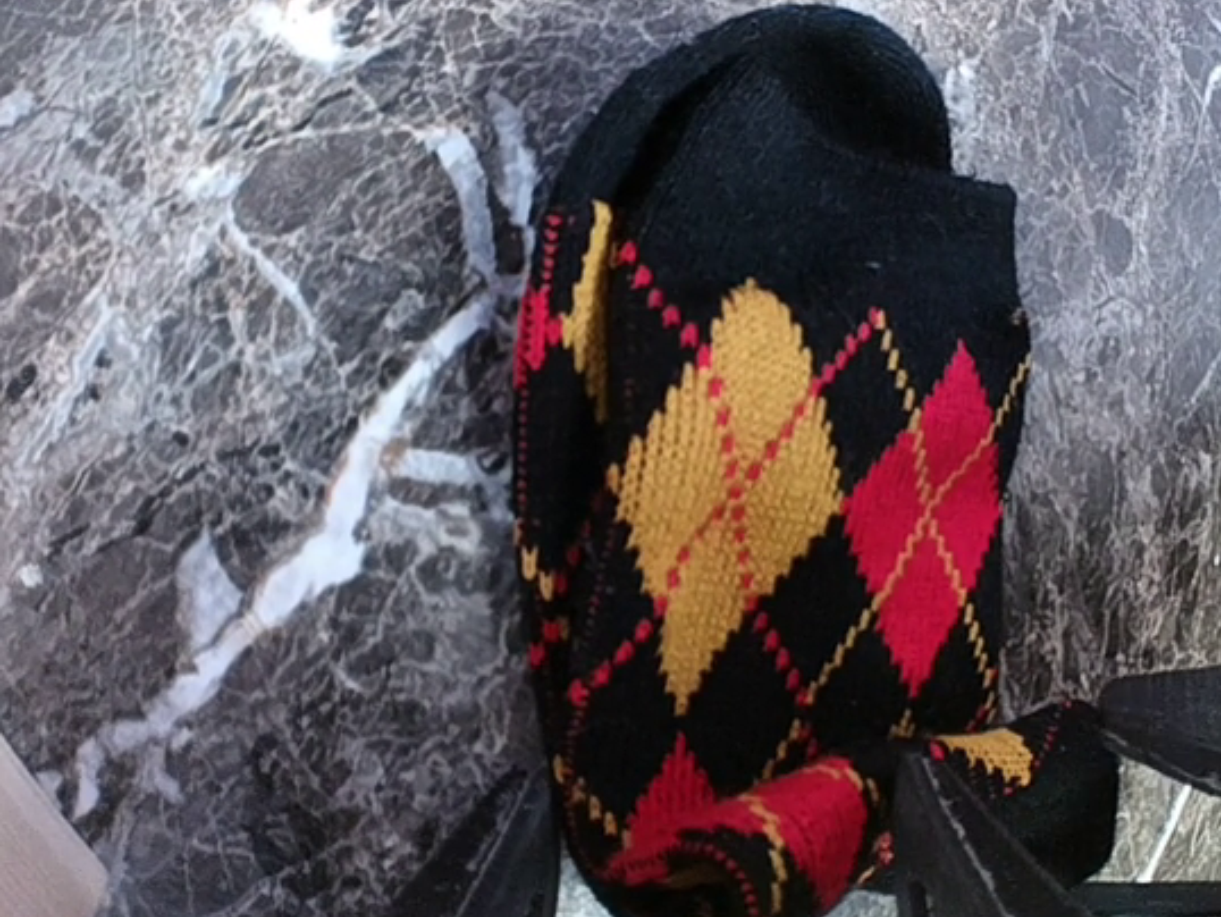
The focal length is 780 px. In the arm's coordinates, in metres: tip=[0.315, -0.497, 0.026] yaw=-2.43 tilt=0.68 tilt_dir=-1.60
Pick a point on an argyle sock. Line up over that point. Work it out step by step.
Argyle sock: at (772, 502)
Spot straight below the gripper: (725, 803)
Gap right in the image ≈ 0.010 m
Gap up in the image ≈ 0.039 m
Image right, in the arm's axes = (cos(yaw), sin(yaw)) = (cos(-2.43), sin(-2.43)) = (-0.757, -0.653)
Image up, in the arm's axes = (-sin(yaw), cos(yaw)) = (0.653, -0.757)
Move = gap right × image right + gap up × image up = 0.010 × (-0.757, -0.653) + 0.039 × (0.653, -0.757) = (0.018, -0.036) m
Goal = tip + move = (0.315, -0.497) + (0.018, -0.036) = (0.333, -0.533) m
Length of the move = √(0.018² + (-0.036)²) = 0.040 m
Lined up already (within 0.02 m)? 0.040 ≥ 0.02, so no
